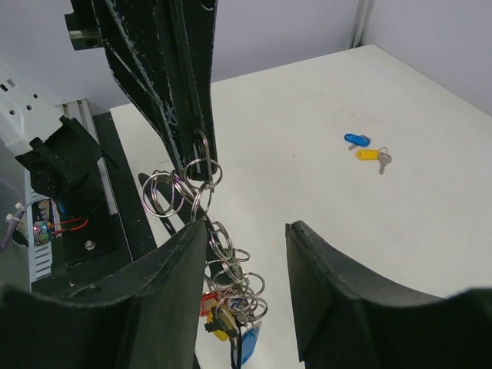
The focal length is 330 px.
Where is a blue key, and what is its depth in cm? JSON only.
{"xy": [357, 140], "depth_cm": 62.1}
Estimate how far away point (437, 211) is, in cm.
50.8
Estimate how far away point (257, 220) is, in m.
0.50
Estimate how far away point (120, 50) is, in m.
0.16
